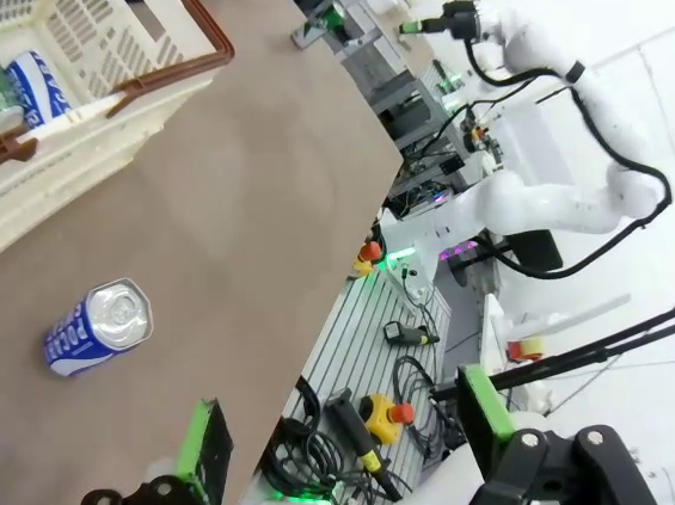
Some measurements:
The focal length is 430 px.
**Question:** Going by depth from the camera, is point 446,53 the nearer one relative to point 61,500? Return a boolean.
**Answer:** false

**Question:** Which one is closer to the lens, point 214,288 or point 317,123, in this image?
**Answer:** point 214,288

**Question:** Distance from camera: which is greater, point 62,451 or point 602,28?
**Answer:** point 602,28

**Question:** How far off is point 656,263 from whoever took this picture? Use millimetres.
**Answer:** 3004

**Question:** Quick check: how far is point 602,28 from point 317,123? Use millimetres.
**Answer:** 4456

